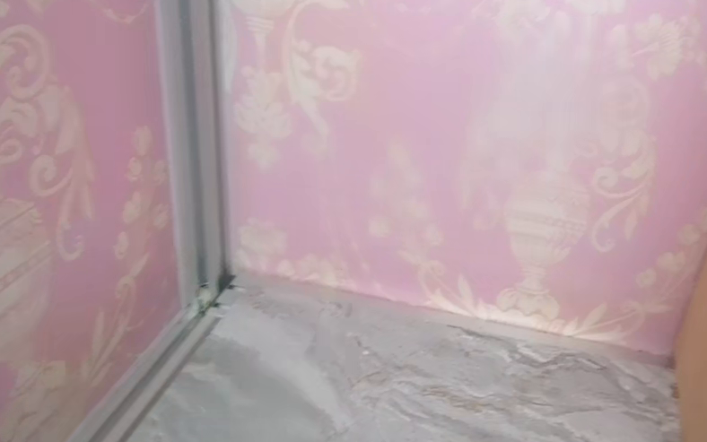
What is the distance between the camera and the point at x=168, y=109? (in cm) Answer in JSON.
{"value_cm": 56.9}
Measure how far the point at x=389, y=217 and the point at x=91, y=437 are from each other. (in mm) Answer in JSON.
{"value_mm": 284}
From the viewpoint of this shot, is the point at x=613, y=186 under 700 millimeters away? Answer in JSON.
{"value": true}
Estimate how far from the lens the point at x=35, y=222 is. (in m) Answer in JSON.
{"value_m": 0.460}
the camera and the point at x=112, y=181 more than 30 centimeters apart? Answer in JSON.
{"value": true}
